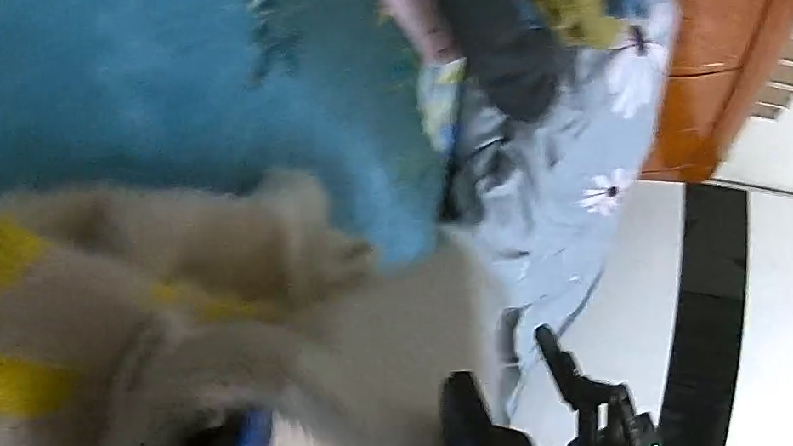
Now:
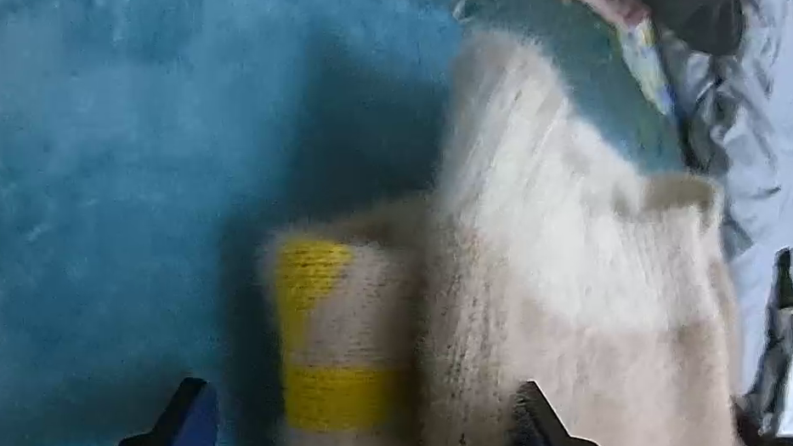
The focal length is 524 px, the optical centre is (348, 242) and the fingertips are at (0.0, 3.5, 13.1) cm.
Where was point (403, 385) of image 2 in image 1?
[75, 387]
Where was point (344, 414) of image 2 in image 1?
[8, 401]
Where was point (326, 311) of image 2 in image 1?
[7, 300]
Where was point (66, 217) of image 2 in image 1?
out of view
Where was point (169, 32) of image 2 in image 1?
out of view
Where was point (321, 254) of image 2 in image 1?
[16, 242]
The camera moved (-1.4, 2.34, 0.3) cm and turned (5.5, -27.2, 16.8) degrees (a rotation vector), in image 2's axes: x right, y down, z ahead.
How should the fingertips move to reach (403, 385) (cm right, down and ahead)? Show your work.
Same point in image 1: (75, 387)
Lens distortion: too large to triangulate
Estimated depth ≈ 12.5 cm
Right of the camera = (x - centre x) · depth / focal length = (403 - 348) · 12.5 / 524 = 1.3 cm
Down from the camera = (y - centre y) · depth / focal length = (385 - 242) · 12.5 / 524 = 3.4 cm
From the fingertips = (right, down, depth) - fingertips = (1.3, 3.4, 12.5) - (0.0, 3.5, 13.1) = (1.3, -0.1, -0.6) cm
If I closed now, would that point be between the fingertips? yes
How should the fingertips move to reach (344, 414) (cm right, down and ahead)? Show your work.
Same point in image 1: (8, 401)
Lens distortion: too large to triangulate
Estimated depth ≈ 12.2 cm
Right of the camera = (x - centre x) · depth / focal length = (344 - 348) · 12.2 / 524 = -0.1 cm
Down from the camera = (y - centre y) · depth / focal length = (414 - 242) · 12.2 / 524 = 4.0 cm
From the fingertips = (right, down, depth) - fingertips = (-0.1, 4.0, 12.2) - (0.0, 3.5, 13.1) = (-0.1, 0.5, -0.9) cm
If I closed now, would that point be between the fingertips? yes
